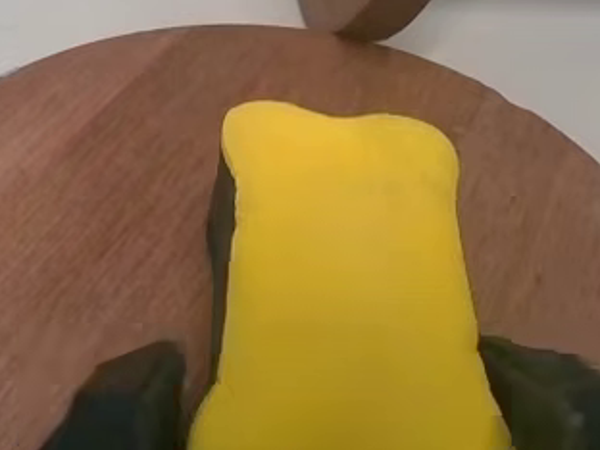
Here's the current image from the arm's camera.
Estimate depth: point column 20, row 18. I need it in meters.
0.184 m.
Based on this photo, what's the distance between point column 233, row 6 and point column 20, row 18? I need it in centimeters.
Approximately 5.2 cm.
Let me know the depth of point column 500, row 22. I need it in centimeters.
Roughly 20.6 cm from the viewpoint.
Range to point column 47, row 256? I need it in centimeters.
It's about 12.2 cm away.
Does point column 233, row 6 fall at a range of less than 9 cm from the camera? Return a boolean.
false
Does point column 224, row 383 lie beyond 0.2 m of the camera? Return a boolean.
false
